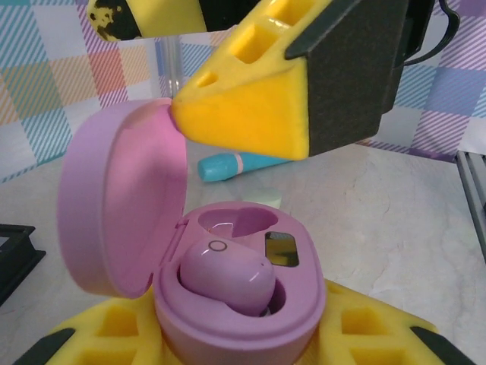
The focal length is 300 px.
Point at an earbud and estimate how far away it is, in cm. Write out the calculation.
Position in the image: (226, 278)
Edges: (184, 254), (272, 292)
Apparent size = √((272 − 184)² + (292 − 254)²) = 96 px
True size ≈ 2.0 cm
Distance = focal length × true size ÷ apparent size = 300 × 2.0 ÷ 96 = 6.2 cm
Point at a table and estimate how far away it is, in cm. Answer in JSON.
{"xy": [380, 220], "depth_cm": 42.8}
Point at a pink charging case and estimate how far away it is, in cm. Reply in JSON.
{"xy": [304, 300], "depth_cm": 6.0}
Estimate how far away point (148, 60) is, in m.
0.783
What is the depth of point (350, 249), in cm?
37.8
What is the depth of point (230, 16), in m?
0.176
